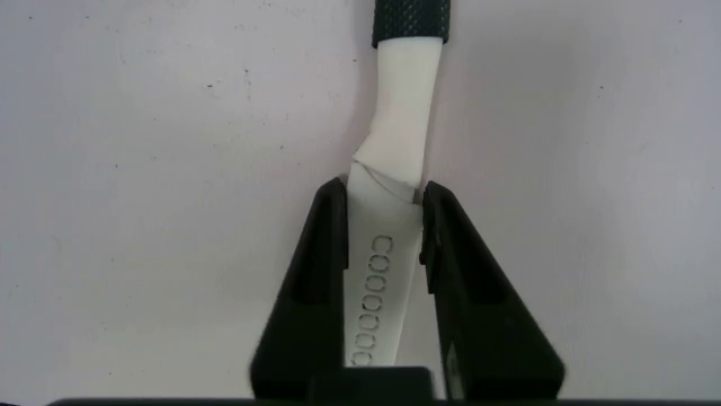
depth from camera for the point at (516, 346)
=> I'd estimate 7.0 cm.
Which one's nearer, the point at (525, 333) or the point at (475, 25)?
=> The point at (525, 333).
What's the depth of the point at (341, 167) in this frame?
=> The point at (341, 167) sits about 13.1 cm away.
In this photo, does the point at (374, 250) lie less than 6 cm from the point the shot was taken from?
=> No.
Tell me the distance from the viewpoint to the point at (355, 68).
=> That's 12.2 cm.
